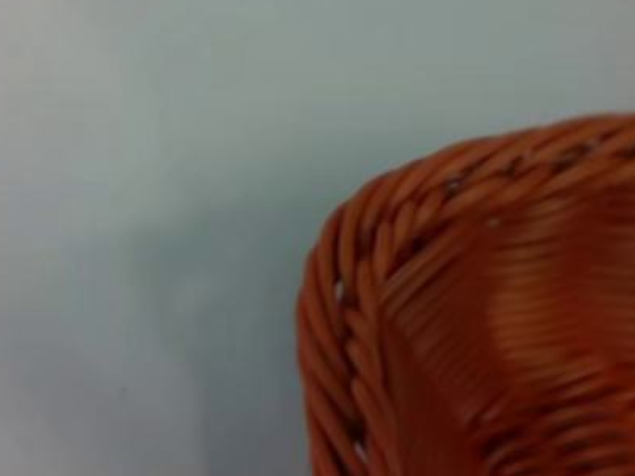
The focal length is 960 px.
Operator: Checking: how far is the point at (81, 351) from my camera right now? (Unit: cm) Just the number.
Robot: 25.2
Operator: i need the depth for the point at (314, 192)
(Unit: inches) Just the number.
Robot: 11.0
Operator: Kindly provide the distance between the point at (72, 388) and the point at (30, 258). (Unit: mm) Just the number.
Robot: 40
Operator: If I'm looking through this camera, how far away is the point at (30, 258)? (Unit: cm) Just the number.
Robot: 26.4
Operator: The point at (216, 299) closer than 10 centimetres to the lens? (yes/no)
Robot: No
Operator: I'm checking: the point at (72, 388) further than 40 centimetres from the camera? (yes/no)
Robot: No
